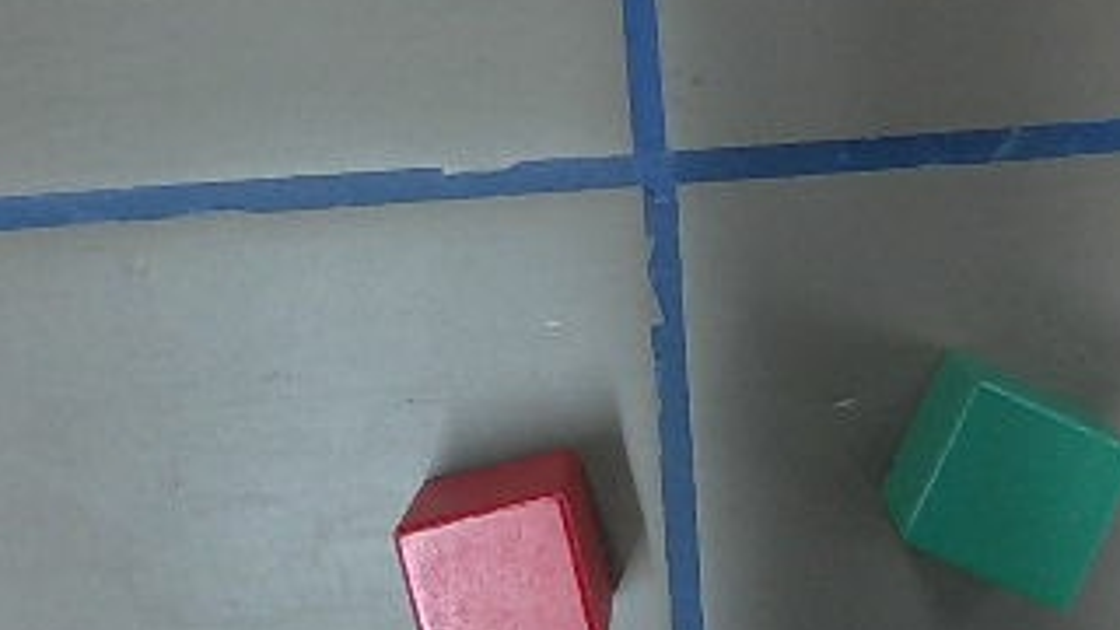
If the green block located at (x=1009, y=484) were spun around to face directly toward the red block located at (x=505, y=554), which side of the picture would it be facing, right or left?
Left.
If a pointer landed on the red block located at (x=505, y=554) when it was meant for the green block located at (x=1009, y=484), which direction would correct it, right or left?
Right.
